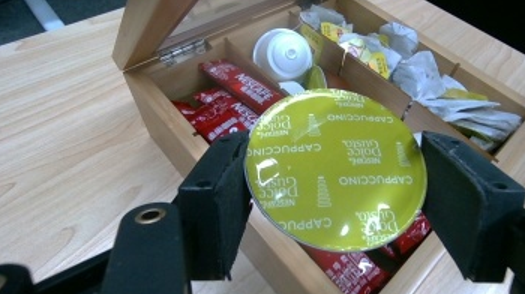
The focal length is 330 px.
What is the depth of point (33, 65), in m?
0.321
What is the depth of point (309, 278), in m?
0.158
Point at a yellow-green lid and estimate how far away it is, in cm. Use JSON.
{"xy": [336, 170], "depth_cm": 8.1}
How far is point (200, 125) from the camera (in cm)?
20.7
